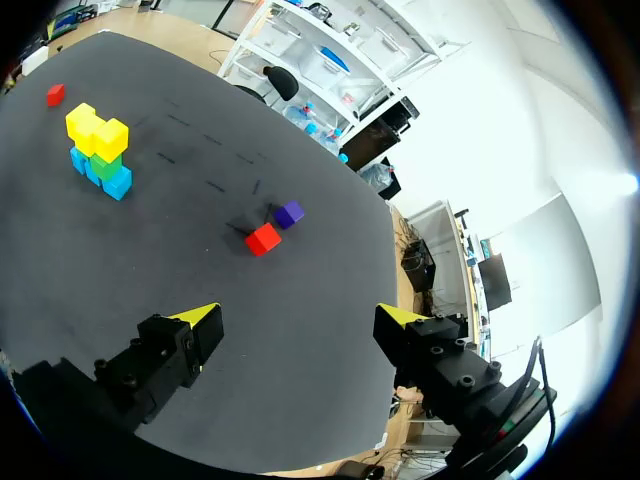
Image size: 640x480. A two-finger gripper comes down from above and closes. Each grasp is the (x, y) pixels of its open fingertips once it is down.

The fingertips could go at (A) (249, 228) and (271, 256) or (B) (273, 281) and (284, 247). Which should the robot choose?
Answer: A

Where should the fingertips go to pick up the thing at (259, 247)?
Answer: [[248, 227], [271, 257]]

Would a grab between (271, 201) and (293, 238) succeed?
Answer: Yes

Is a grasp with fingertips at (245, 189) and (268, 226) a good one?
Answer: No

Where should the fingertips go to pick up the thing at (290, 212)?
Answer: [[276, 204], [295, 230]]

